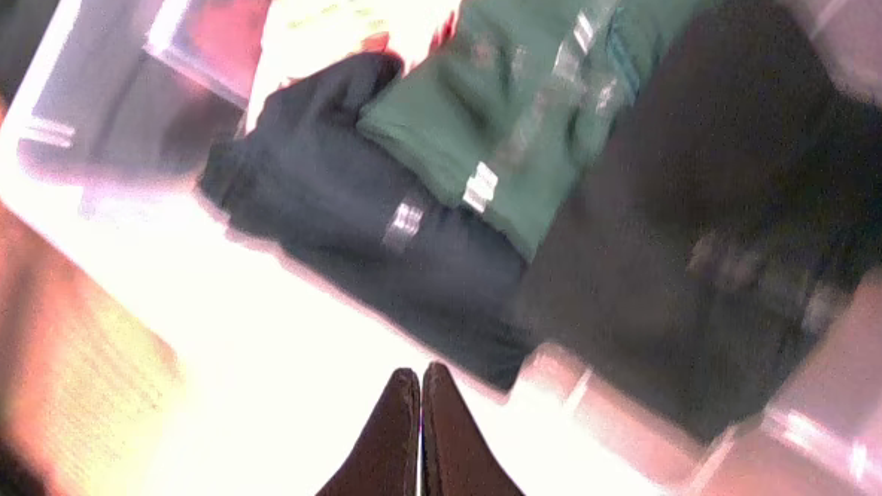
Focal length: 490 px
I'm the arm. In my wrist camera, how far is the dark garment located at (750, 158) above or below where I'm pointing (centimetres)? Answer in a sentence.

In the tool frame, the dark garment located at (750, 158)'s up/down displacement from the approach line is 1.6 centimeters up.

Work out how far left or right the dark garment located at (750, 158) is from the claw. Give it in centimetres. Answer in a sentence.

The arm's lateral step to align the jaws with the dark garment located at (750, 158) is 13.1 centimeters to the right.

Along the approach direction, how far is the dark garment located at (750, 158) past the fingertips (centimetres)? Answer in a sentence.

Measured along the approach axis, the fingertips are short of the dark garment located at (750, 158) by 11.4 centimeters.

